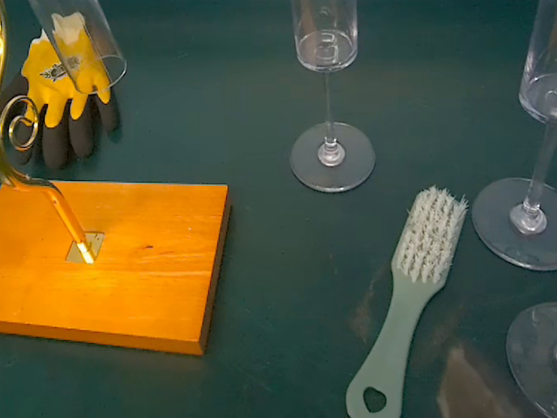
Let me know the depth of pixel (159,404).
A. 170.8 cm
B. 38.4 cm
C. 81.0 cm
B.
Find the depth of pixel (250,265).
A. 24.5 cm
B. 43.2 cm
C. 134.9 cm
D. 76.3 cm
B.
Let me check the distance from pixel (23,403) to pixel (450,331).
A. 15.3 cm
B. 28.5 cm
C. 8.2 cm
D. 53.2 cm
B.
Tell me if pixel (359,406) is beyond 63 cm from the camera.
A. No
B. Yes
A.
